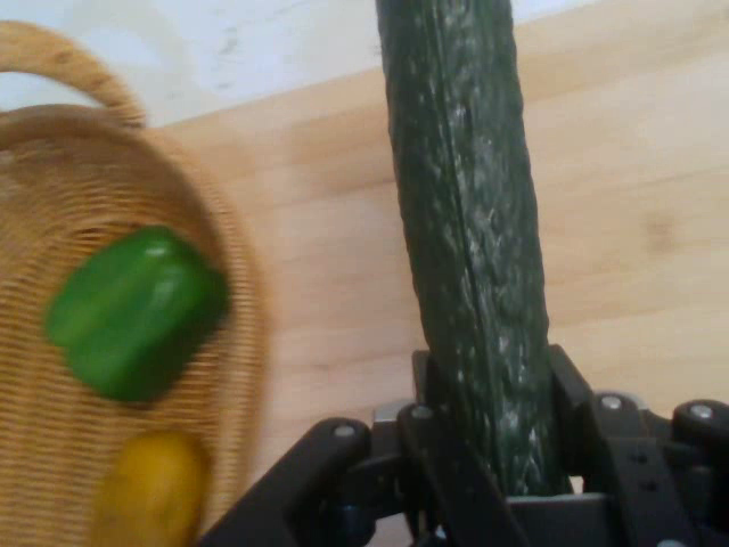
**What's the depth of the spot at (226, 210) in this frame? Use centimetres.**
Close to 32.4 centimetres.

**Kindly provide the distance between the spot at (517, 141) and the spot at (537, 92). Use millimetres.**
215 millimetres or so.

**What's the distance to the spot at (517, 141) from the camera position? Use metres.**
0.159 metres.

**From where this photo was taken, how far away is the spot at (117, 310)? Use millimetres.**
337 millimetres from the camera.

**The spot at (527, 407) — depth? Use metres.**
The camera is 0.150 metres from the spot at (527, 407).

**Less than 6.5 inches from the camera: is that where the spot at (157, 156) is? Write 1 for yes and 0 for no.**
0

